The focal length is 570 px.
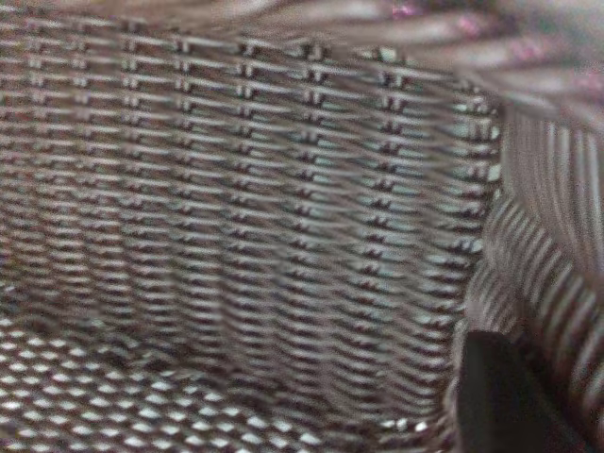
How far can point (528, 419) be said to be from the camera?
91 mm

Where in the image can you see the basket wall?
[245, 217]

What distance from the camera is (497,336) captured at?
12.0 cm

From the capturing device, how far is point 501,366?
0.11 m

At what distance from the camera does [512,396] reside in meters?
0.10

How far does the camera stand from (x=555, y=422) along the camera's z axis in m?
0.09
